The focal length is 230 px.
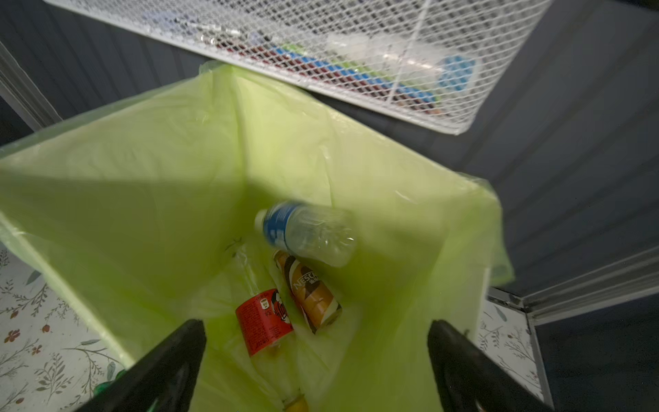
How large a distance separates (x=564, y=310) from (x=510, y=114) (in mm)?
424

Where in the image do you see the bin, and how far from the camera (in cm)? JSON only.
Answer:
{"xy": [142, 171], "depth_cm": 21.4}

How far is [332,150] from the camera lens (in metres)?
0.248

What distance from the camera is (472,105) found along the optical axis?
7.00 inches

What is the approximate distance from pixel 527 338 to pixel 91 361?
739 millimetres

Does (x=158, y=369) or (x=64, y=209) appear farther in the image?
(x=64, y=209)

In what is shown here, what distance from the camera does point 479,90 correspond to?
0.587 ft

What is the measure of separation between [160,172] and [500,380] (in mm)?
275

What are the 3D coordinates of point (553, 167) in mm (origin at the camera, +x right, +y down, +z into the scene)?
(304, -40, 296)

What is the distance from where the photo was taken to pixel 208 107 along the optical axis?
239 mm

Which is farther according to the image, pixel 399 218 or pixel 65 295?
pixel 399 218

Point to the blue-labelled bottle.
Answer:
(305, 231)

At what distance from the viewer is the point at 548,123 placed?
26.3 centimetres

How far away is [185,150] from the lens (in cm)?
24.3

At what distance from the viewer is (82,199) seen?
182 mm

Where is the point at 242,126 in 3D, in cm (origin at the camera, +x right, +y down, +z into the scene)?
(-9.5, -8.7, 29.0)

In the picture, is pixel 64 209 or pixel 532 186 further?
pixel 532 186

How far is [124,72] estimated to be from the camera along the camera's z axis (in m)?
0.408

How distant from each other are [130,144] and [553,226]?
55.5cm
